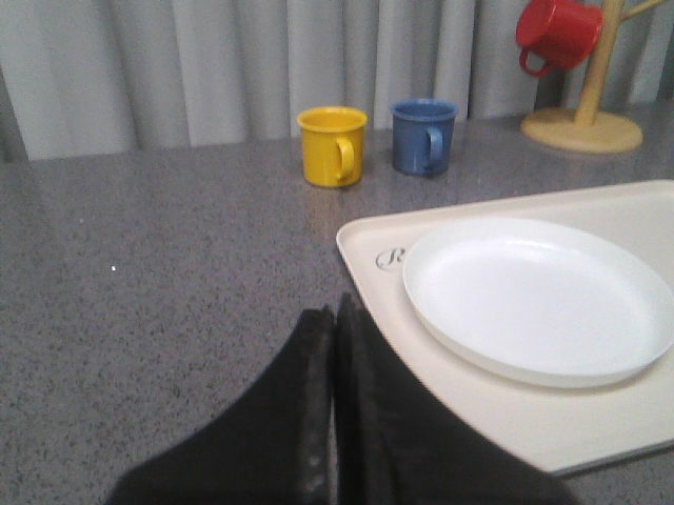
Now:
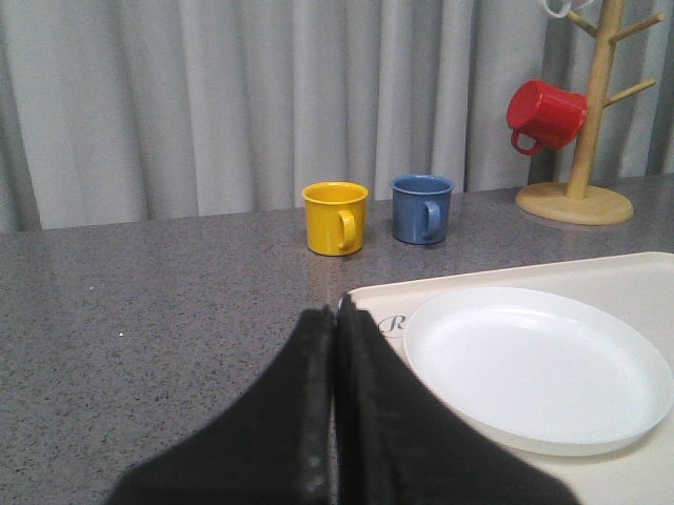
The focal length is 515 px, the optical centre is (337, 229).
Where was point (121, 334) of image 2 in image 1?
[114, 267]
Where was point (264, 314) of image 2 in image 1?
[260, 247]
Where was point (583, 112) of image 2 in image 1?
[598, 27]
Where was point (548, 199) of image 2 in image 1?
[554, 126]
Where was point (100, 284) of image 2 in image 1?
[90, 217]
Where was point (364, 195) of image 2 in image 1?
[363, 121]
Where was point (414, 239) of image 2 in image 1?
[414, 169]
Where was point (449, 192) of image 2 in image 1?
[452, 118]
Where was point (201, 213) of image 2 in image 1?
[193, 141]
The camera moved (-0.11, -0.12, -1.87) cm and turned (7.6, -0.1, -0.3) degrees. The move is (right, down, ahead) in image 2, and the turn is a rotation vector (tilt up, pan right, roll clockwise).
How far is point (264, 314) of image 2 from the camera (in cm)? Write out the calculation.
Same point in image 1: (260, 247)
Lens distortion: small
Without the rotation = (260, 247) rotated by (-7.6, 0.1, 0.3) degrees = (260, 316)
Parallax in x = 260 - 264 = -4 px, too small to triangulate
Estimated depth ≈ 47.9 cm
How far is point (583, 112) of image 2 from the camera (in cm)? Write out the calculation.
Same point in image 1: (598, 27)
Lens distortion: small
Without the rotation = (598, 27) rotated by (-7.6, 0.1, 0.3) degrees = (589, 103)
Parallax in y = 103 - 112 = -9 px, too small to triangulate
Estimated depth ≈ 64.9 cm
